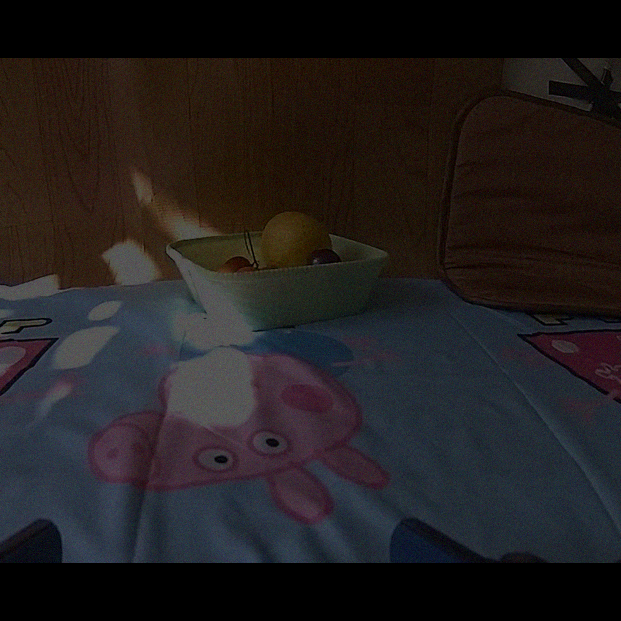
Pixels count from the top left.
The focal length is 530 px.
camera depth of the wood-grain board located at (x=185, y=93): 53.3 cm
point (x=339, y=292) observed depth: 44.9 cm
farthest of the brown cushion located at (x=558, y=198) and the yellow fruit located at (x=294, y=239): The brown cushion
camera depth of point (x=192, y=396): 32.5 cm
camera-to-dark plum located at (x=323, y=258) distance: 44.1 cm
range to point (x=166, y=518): 22.3 cm
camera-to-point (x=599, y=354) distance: 41.3 cm
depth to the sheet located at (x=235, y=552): 20.7 cm
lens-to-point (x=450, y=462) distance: 27.1 cm
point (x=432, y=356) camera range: 39.3 cm
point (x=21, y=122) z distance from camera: 52.4 cm
